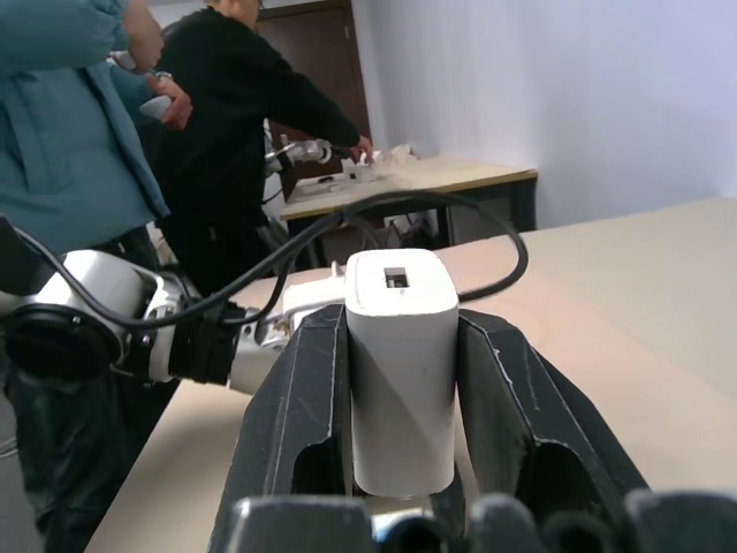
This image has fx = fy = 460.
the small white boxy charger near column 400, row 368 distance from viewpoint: 3 in.
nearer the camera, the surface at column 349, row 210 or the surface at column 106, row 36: The surface at column 349, row 210.
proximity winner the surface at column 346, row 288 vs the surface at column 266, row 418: The surface at column 266, row 418.
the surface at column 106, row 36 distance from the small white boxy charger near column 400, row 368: 31 in.
